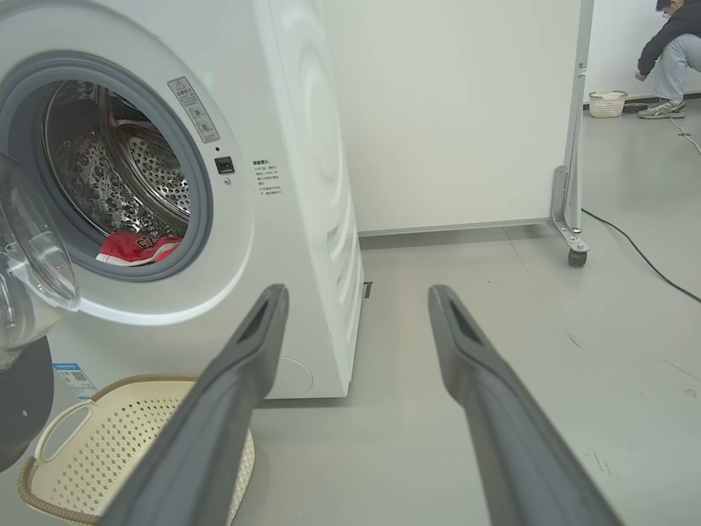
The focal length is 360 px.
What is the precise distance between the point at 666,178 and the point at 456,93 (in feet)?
3.712

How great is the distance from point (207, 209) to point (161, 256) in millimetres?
137

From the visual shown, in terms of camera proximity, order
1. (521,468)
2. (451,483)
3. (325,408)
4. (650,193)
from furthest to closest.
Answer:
(650,193) → (325,408) → (451,483) → (521,468)

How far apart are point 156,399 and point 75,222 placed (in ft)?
1.104

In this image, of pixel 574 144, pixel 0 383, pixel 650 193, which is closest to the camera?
pixel 0 383

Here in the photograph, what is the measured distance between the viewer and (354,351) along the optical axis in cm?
81.1

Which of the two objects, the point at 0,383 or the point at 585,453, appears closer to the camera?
the point at 0,383

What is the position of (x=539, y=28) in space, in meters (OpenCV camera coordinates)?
(0.432, -0.539, 0.860)

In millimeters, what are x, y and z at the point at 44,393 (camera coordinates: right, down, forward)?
(-364, 154, 402)

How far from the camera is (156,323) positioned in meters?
0.606

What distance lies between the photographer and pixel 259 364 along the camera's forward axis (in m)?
0.087

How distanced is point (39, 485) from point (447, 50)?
1.143 metres

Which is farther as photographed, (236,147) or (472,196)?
(472,196)

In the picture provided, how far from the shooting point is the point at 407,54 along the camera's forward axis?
0.920 meters

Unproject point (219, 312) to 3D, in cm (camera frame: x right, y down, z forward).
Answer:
(-21.5, 8.0, 58.0)

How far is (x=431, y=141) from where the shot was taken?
1.023m

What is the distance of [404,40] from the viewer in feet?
2.972

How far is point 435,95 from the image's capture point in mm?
960

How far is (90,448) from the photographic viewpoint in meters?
0.549

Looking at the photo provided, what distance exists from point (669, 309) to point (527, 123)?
22.10 inches

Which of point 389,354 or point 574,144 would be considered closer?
point 389,354

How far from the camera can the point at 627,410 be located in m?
0.594

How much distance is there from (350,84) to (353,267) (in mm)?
479
